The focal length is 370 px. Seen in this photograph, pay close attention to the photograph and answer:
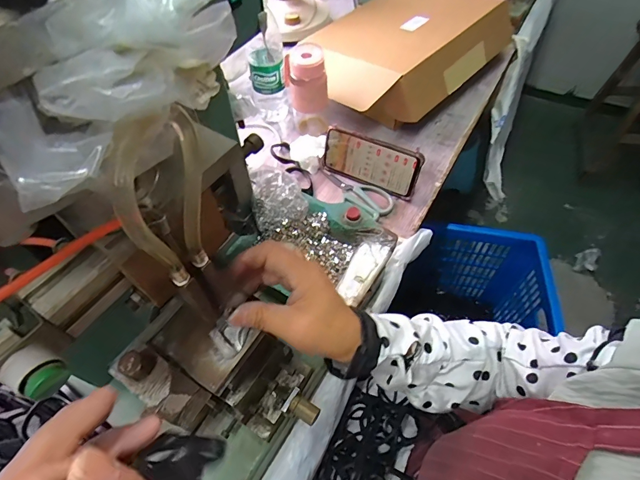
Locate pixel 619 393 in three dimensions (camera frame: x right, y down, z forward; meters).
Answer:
(0.189, 0.097, 0.234)

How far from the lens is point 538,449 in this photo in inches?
9.56

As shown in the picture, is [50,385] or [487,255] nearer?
[50,385]

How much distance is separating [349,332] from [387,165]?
0.38 meters

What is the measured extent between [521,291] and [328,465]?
2.624ft

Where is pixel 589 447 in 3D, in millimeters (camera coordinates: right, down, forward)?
(160, 124, 222)

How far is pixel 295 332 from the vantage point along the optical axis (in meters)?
0.28

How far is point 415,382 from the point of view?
33.7 centimetres

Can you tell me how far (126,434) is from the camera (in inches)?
7.15

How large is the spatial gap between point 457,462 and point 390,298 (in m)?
0.27

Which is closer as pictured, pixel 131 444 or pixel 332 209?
pixel 131 444

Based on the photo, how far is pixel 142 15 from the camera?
106mm

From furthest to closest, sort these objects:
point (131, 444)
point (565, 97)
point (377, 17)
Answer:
point (565, 97), point (377, 17), point (131, 444)

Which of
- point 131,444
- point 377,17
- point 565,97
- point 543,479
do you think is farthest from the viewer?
point 565,97

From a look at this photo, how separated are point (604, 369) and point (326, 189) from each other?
46.6 cm

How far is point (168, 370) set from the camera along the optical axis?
0.28 m

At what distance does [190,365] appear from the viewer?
28.5cm

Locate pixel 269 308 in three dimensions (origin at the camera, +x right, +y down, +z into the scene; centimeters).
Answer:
(-3.9, 5.2, 28.3)

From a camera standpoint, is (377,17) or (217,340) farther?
(377,17)

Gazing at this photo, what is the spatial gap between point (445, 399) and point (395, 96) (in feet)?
1.73

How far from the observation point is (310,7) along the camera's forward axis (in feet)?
2.97

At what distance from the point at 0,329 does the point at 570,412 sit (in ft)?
1.06

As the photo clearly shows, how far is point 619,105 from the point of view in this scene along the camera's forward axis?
1805 millimetres
